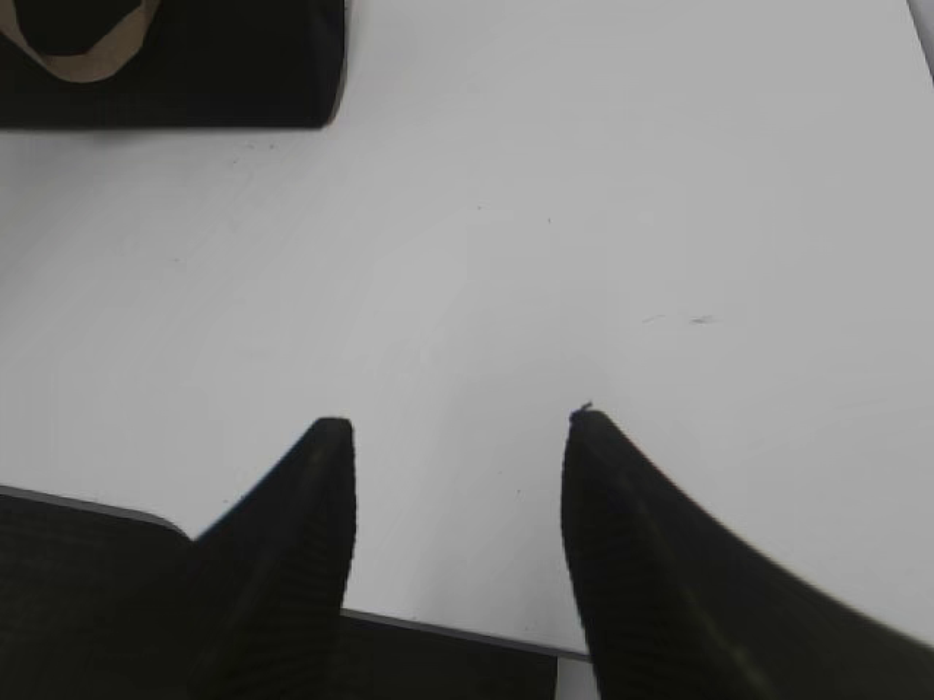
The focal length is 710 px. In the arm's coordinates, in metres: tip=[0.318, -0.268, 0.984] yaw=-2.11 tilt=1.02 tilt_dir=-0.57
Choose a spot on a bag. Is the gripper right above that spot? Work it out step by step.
Bag: at (221, 66)
Where the gripper would land: (430, 670)
Offset right in the image ≈ -0.127 m
Offset up in the image ≈ 0.313 m
Image right, in the arm's axes = (cos(yaw), sin(yaw)) = (cos(-2.11), sin(-2.11)) = (-0.513, -0.858)
Image up, in the arm's axes = (-sin(yaw), cos(yaw)) = (0.858, -0.513)
Move = offset right · image right + offset up · image up = -0.127 · (-0.513, -0.858) + 0.313 · (0.858, -0.513) = (0.334, -0.052) m
Goal = tip + move = (0.318, -0.268) + (0.334, -0.052) = (0.652, -0.320) m
Length of the move = √(0.334² + (-0.052)²) = 0.338 m
Lined up (within 0.02 m)? 0.338 ≥ 0.02, so no
